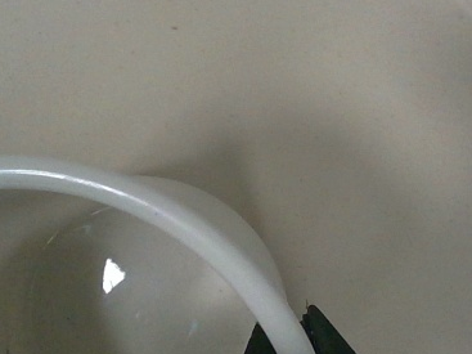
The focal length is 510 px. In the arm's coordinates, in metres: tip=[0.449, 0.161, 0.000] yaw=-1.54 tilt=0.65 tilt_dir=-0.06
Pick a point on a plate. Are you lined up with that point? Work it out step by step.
Plate: at (355, 119)
Where the gripper would land, going straight down: (235, 294)
Error right in the picture ≈ 0.040 m
Error up in the picture ≈ 0.060 m
Picture right, in the arm's axes = (cos(yaw), sin(yaw)) = (cos(-1.54), sin(-1.54)) = (0.031, -1.000)
Picture up, in the arm's axes = (-sin(yaw), cos(yaw)) = (1.000, 0.031)
Move = error right × picture right + error up × picture up = 0.040 × (0.031, -1.000) + 0.060 × (1.000, 0.031) = (0.061, -0.038) m
Goal = tip + move = (0.449, 0.161) + (0.061, -0.038) = (0.510, 0.123) m
Length of the move = √(0.061² + (-0.038)²) = 0.072 m
Lined up (within 0.02 m)? 0.072 ≥ 0.02, so no
